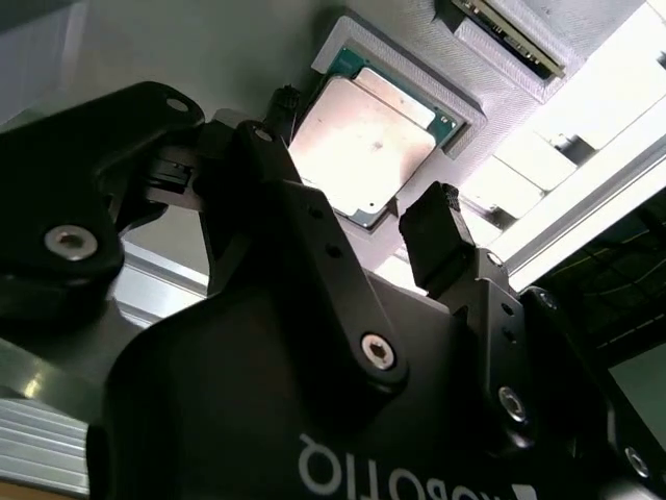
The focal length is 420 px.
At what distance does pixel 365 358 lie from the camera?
2.60 inches

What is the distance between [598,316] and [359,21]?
5.420ft

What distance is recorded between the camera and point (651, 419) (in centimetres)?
101.9

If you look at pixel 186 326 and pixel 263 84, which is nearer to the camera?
pixel 186 326

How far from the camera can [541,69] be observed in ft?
0.37

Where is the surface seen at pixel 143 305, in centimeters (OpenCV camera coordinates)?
(-10.2, 3.1, 22.4)

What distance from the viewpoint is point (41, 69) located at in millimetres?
123

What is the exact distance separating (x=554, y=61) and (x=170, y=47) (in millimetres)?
116

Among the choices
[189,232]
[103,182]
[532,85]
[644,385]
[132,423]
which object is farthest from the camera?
[644,385]

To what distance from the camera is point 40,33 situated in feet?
0.38

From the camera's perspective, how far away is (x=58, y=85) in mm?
138

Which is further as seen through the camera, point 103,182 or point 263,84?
point 263,84

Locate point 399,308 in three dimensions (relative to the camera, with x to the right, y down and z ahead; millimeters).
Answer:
(15, 13, 91)

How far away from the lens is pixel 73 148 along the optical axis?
0.08 meters

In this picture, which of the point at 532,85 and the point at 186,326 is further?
the point at 532,85

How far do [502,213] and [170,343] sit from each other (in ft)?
0.52

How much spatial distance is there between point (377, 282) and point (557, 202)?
121mm

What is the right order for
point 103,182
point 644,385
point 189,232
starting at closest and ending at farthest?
1. point 103,182
2. point 189,232
3. point 644,385

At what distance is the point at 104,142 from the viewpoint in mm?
82

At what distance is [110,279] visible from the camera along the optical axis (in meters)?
0.06

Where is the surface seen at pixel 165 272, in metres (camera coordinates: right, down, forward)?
(-0.082, 0.012, 0.206)

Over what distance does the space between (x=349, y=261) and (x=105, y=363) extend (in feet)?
0.15
